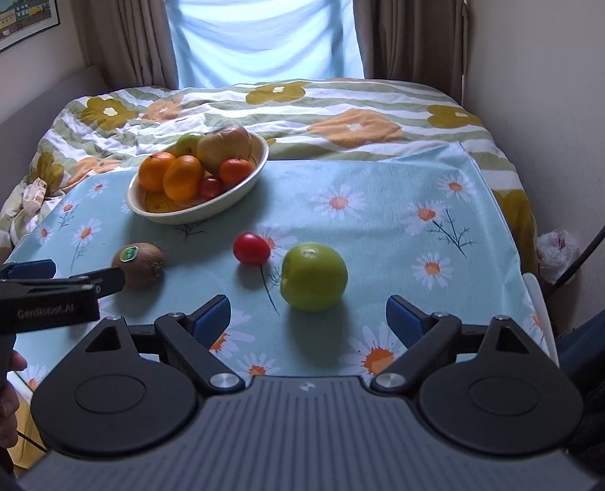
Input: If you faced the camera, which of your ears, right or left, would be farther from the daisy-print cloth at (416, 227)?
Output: right
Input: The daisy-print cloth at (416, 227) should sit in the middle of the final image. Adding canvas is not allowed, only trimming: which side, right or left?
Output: left
